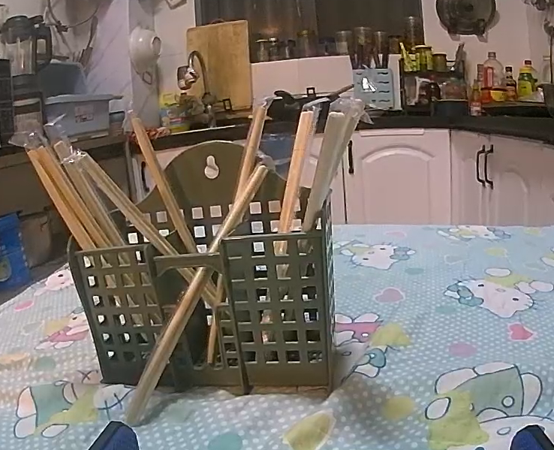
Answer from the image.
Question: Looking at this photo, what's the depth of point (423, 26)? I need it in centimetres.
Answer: 204.5 centimetres

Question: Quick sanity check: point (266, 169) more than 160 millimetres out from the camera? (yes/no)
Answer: yes

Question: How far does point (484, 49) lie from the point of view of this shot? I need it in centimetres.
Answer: 197.4 centimetres

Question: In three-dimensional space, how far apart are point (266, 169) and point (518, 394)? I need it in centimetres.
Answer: 22.3 centimetres

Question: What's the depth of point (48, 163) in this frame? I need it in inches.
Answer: 11.6 inches

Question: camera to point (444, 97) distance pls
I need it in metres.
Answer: 1.958 metres

